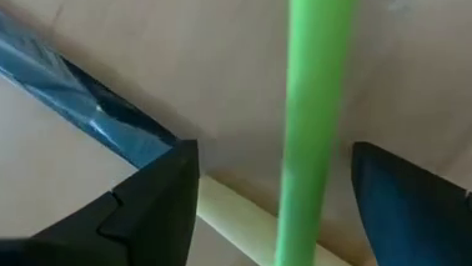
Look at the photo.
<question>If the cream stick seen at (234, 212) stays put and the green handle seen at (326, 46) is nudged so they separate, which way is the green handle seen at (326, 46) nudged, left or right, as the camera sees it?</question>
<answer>Right</answer>
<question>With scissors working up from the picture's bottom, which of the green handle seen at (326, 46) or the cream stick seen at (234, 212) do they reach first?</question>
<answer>The cream stick</answer>
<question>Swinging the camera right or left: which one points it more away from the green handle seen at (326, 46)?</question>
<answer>Left</answer>
